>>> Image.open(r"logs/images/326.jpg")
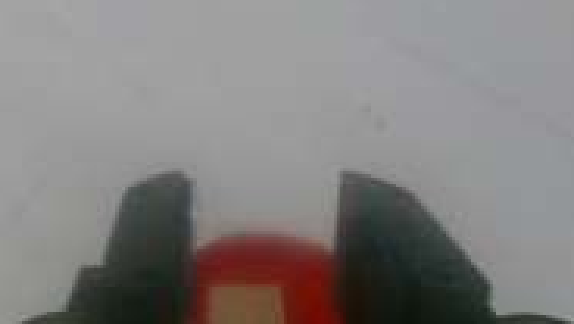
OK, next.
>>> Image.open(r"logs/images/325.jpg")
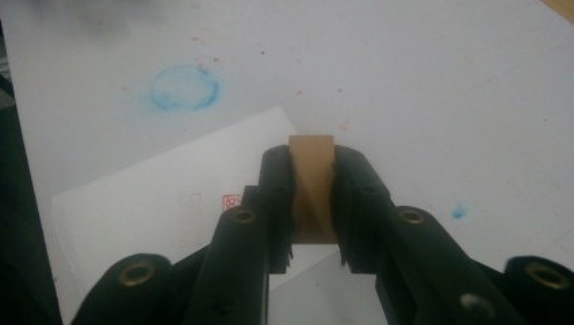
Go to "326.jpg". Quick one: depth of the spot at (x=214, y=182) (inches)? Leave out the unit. 7.7
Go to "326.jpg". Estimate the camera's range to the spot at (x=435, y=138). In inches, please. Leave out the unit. 8.7
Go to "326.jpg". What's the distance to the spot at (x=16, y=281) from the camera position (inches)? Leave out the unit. 6.5
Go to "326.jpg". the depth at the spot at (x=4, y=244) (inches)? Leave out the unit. 6.7
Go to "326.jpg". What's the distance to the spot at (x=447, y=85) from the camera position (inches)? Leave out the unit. 9.2
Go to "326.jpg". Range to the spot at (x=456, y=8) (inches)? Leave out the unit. 10.1
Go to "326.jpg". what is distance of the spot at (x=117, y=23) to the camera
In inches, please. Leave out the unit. 8.7
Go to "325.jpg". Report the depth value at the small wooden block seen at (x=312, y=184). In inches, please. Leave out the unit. 3.8
